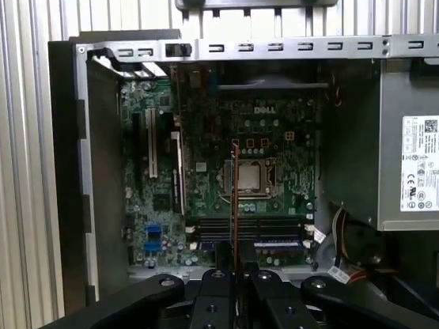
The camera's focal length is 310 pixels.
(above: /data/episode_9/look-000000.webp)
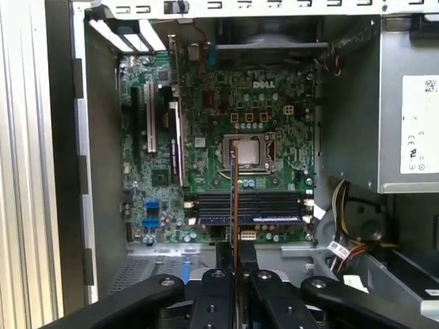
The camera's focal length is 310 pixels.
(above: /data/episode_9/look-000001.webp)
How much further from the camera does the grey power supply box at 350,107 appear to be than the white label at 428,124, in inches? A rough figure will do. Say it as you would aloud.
two inches
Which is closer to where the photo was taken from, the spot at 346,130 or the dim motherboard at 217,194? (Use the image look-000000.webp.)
the spot at 346,130
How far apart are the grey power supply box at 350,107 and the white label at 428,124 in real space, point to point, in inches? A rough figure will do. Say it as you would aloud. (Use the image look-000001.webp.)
three inches
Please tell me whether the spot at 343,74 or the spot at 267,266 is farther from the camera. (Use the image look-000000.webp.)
the spot at 267,266
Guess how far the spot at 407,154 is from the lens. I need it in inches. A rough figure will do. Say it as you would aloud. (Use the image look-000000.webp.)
ten inches
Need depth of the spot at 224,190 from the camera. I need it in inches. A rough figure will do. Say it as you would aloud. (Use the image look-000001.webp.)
sixteen inches
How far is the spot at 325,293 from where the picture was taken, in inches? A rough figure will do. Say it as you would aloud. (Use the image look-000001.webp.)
four inches
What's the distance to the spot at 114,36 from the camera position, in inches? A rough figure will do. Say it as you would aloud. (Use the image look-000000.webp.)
ten inches
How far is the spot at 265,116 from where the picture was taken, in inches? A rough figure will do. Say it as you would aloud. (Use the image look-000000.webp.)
sixteen inches
